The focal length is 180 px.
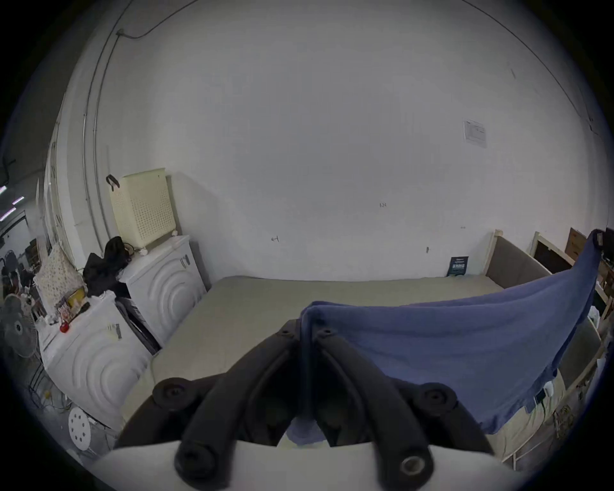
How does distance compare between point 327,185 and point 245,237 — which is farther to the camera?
point 245,237

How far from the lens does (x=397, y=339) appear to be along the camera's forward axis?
14.8 centimetres

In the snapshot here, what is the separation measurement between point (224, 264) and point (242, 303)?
1.419ft

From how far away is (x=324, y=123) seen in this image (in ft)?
2.645

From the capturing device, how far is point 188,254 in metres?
1.058

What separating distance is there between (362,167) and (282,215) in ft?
1.733

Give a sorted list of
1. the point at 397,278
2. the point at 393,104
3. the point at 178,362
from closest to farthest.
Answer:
the point at 178,362 → the point at 393,104 → the point at 397,278

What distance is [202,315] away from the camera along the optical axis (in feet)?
2.768

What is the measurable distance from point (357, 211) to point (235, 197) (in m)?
0.732

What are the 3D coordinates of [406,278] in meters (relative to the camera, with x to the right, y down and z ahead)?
(0.642, 0.212, 1.055)

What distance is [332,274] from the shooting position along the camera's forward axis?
1150mm

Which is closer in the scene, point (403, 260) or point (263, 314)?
point (263, 314)

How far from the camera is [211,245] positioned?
119.9 cm

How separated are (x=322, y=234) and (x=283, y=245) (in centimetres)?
25.9

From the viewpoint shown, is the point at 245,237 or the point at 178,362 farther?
the point at 245,237

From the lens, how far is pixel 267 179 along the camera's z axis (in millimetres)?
968

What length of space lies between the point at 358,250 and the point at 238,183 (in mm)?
829

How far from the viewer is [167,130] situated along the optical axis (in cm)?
86.6

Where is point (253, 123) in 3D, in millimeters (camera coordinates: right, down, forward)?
(-301, -691, 838)

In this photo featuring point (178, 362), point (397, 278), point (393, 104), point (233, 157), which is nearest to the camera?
point (178, 362)

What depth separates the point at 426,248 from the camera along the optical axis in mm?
995

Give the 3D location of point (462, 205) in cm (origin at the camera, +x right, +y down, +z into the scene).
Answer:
(97.9, -25.8, 84.8)

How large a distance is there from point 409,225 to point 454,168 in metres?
0.468
